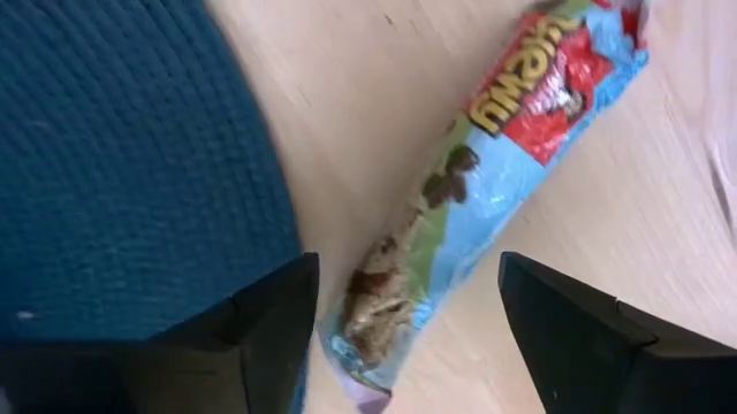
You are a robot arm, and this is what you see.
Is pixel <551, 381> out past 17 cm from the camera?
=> nope
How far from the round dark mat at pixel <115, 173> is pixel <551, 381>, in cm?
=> 12.8
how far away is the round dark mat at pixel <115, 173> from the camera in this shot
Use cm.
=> 11.0
